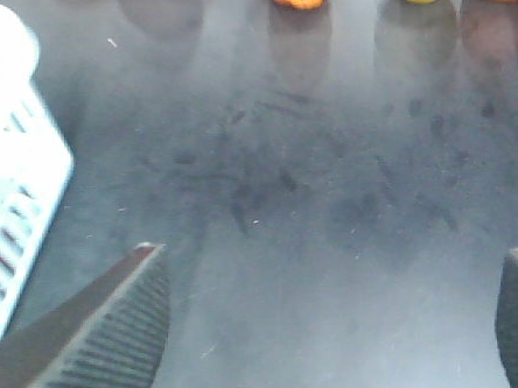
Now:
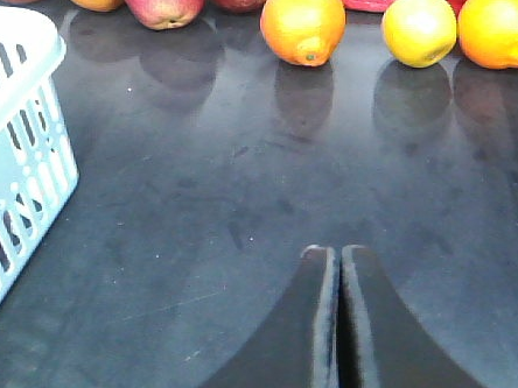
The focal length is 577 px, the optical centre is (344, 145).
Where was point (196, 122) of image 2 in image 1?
[187, 82]
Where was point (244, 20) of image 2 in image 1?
out of view
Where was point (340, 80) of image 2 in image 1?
[337, 20]
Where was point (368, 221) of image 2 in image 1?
[372, 195]
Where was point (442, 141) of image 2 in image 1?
[448, 94]
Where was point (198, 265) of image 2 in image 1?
[205, 253]
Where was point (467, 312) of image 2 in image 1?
[473, 295]
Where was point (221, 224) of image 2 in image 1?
[223, 205]
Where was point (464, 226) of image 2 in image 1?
[471, 197]
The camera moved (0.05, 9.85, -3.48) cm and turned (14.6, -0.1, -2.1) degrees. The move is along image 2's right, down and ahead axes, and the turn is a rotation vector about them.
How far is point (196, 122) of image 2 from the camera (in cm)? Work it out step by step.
In image 1: (187, 82)
Lens distortion: small
Without the rotation = (187, 82) rotated by (-14.6, 0.1, 2.1) degrees = (187, 224)
Disparity in y = 224 − 122 = 102 px
Pixels from centre = 224 − 145 = 79 px
Depth = (focal length × move down − pixels from centre × move ahead) / disparity = (577 × 9.85 − 79 × (-3.48)) / 102 = (5683.45 − (-274.92)) / 102 = 5958.37 / 102 = 58.4 cm
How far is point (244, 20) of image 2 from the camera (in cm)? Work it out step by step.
In image 1: out of view, so can't triangulate
Depth by eye ≈ 74.6 cm
